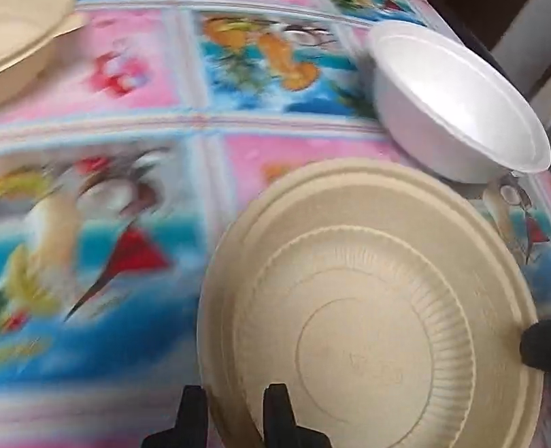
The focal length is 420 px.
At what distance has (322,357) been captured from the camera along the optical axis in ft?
0.545

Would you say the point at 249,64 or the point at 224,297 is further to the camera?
the point at 249,64

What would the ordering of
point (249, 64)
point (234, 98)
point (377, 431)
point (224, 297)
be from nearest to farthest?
point (224, 297) < point (377, 431) < point (234, 98) < point (249, 64)

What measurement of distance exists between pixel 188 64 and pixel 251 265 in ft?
0.589

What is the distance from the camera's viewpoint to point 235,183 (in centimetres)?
22.3

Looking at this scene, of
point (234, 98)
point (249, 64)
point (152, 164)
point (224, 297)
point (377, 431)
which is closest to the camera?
point (224, 297)

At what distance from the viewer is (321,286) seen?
0.581ft

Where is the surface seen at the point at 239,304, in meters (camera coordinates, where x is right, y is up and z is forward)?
(-0.012, -0.027, 0.139)

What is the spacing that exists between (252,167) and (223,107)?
4.9 centimetres

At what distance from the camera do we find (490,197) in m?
0.291

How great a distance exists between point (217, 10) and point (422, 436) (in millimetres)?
334

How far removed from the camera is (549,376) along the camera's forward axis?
0.225m

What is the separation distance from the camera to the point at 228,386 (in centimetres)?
11.4

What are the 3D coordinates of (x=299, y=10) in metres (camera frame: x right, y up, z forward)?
(0.026, 0.199, 0.353)

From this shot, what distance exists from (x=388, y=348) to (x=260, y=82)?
0.191 metres

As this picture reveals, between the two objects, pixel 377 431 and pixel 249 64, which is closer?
pixel 377 431

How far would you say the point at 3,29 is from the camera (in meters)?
0.239

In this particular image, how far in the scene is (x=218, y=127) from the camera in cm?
24.2

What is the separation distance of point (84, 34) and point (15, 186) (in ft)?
0.467

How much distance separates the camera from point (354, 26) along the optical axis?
0.368 meters

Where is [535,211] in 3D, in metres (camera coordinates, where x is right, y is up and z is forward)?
(0.221, 0.019, 0.307)

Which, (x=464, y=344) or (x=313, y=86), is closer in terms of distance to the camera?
(x=464, y=344)

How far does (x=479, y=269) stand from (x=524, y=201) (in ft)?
0.575
